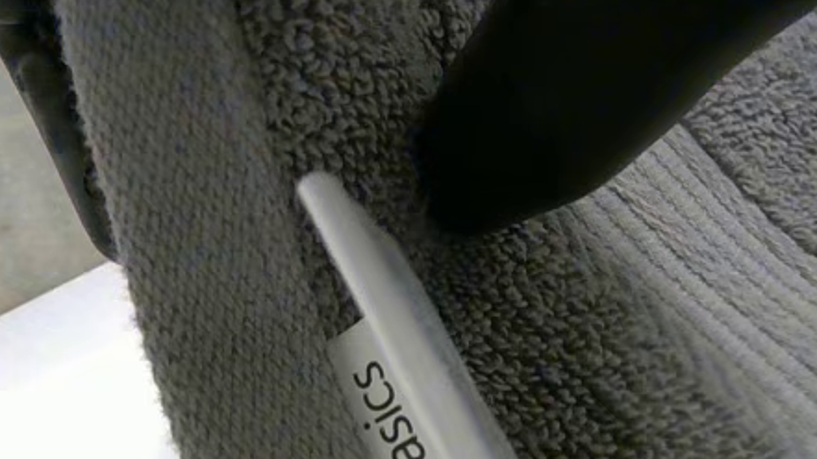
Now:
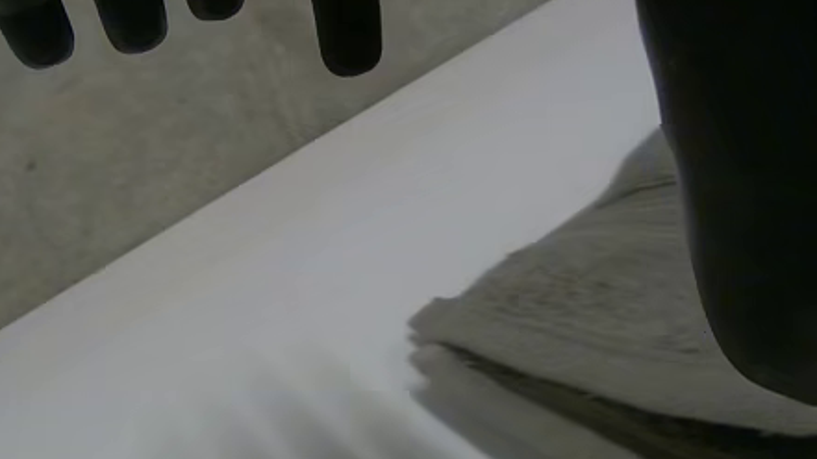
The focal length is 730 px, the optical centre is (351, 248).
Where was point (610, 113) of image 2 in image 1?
out of view
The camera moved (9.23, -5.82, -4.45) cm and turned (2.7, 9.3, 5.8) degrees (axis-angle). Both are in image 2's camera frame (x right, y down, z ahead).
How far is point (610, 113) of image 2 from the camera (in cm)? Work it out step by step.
Same point in image 1: out of view, so can't triangulate
Depth by eye ≈ 45.1 cm
